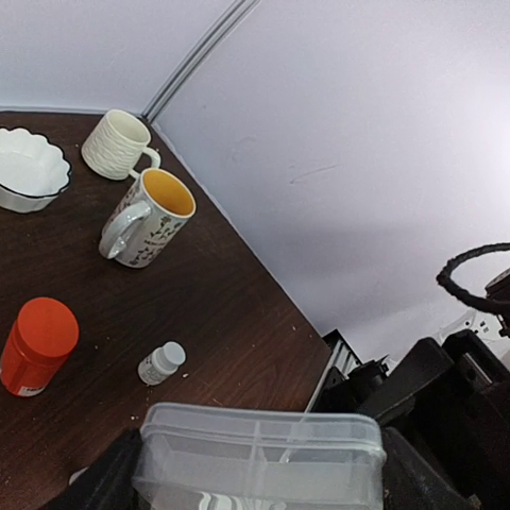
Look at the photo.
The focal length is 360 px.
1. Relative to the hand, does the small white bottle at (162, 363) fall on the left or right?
Left, I think.
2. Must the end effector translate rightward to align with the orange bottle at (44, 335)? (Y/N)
N.
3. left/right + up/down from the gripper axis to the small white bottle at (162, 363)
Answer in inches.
Move the gripper 4 inches left and 6 inches down.
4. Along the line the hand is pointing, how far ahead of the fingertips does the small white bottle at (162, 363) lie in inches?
Approx. 9 inches.
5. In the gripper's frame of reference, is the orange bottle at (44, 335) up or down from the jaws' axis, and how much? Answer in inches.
The up/down offset of the orange bottle at (44, 335) from the tool axis, in the gripper's own frame, is 2 inches down.
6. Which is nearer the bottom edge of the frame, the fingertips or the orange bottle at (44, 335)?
The fingertips are closer to the bottom edge than the orange bottle at (44, 335).
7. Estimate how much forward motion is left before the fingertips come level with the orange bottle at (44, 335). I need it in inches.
5 inches forward.
